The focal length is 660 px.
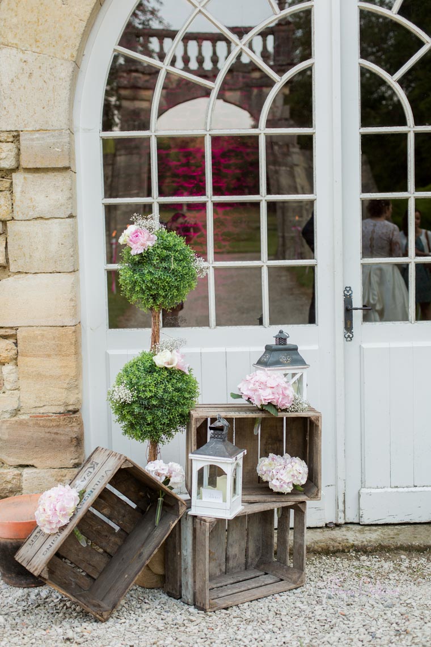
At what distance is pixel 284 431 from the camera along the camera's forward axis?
9.88 feet

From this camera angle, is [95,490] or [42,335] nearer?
[95,490]

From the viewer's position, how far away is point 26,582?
286 centimetres

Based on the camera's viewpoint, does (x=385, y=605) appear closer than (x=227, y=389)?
Yes

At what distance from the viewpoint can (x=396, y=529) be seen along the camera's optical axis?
3.32 metres

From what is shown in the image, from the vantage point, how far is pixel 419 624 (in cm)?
256

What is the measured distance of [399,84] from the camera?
127 inches

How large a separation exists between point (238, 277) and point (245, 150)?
416cm

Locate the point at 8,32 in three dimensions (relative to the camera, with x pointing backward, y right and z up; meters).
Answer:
(-2.98, -0.94, 1.32)

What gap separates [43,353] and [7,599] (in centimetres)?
107

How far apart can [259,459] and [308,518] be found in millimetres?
638

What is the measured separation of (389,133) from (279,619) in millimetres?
2297

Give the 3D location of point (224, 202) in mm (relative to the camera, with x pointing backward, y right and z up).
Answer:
(-3287, 47, 604)

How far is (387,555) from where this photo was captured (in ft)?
10.3

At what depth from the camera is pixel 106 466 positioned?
102 inches

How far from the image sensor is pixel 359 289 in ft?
10.9

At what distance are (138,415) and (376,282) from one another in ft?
4.72

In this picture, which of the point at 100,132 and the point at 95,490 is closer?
the point at 95,490

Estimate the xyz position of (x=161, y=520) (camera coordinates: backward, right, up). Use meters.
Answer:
(-2.74, -0.22, -0.82)

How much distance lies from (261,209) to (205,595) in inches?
70.8

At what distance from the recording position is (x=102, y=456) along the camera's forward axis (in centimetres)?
267
